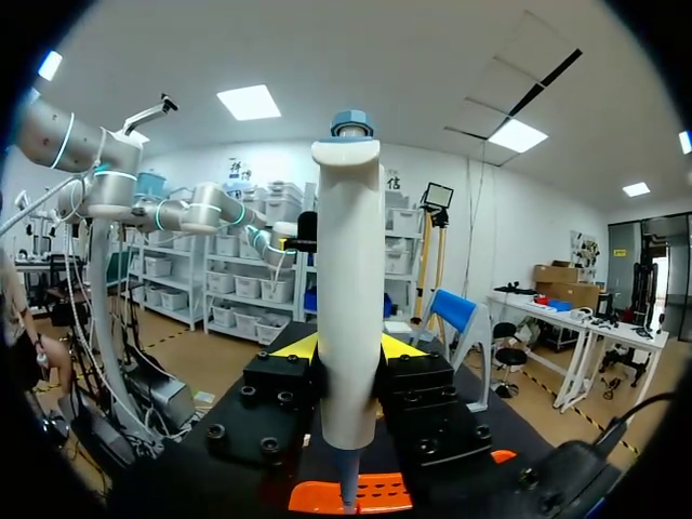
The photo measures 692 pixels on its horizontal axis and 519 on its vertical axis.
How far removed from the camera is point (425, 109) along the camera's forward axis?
191.5cm

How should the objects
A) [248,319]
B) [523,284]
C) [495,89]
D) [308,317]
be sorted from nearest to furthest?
1. [495,89]
2. [248,319]
3. [308,317]
4. [523,284]

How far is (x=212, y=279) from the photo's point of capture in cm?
222.7

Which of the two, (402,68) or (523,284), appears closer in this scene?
(402,68)

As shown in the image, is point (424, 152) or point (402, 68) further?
point (424, 152)

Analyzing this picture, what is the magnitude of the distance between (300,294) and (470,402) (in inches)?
77.17

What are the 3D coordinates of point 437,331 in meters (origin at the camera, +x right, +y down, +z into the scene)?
(1.074, 0.979, 2.558)

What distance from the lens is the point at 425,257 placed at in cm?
206.7

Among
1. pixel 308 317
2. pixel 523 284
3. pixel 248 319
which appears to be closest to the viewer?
pixel 248 319

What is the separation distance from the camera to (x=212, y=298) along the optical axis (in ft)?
8.098

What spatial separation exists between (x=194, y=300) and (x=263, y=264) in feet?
4.026

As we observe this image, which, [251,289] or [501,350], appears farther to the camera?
[251,289]

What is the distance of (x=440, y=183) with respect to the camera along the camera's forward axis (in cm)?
274.8

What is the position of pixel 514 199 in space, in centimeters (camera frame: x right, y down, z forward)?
(247.4, -79.7, 273.6)

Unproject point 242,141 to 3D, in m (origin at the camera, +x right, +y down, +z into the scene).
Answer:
(-1.586, -1.636, 2.805)

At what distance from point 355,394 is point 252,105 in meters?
2.698

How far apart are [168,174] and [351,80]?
11.057 ft

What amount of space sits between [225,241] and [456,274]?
283.0 cm

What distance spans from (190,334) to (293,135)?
285.5cm

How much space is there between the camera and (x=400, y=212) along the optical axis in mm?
2215

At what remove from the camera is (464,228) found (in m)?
2.717

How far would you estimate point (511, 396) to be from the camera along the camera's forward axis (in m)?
1.323

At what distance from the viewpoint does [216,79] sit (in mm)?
1414
